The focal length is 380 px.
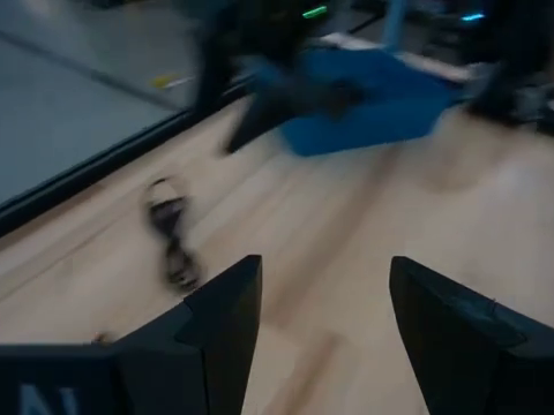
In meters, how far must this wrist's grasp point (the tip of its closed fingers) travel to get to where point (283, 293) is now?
0.235

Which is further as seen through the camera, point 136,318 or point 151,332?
point 136,318

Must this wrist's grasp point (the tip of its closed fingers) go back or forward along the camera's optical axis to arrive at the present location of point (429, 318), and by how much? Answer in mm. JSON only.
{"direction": "back", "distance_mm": 30}

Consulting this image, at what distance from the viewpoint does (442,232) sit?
1.338ft

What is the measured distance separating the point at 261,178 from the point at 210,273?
0.154 meters

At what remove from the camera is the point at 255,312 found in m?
0.097

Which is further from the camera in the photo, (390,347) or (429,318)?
(390,347)

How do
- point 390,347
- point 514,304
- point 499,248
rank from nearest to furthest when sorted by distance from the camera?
1. point 390,347
2. point 514,304
3. point 499,248

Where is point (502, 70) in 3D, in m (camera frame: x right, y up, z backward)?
(0.363, 0.220, -0.580)

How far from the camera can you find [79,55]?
9.438ft

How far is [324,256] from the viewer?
0.371m

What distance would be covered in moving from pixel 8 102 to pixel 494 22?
2622 mm

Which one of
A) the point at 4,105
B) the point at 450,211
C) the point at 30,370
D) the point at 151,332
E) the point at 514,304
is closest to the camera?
the point at 30,370

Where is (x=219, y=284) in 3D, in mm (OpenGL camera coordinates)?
(-12, -17, -83)

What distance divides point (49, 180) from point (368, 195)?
357 mm

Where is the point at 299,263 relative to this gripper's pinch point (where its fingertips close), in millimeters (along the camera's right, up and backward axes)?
(6, -34, -254)

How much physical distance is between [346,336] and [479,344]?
261 mm

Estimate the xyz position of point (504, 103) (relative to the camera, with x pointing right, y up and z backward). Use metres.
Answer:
(0.380, 0.174, -0.600)

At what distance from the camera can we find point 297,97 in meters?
0.267

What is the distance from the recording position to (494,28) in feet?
1.803

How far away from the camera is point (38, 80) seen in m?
2.542

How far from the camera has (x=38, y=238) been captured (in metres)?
0.364

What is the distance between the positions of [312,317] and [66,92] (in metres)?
2.648

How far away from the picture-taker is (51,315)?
1.002ft

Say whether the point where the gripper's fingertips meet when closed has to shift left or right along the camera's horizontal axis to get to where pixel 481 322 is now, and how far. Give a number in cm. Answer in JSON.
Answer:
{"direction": "right", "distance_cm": 2.1}

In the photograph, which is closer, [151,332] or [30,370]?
[30,370]

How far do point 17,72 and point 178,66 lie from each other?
1048 millimetres
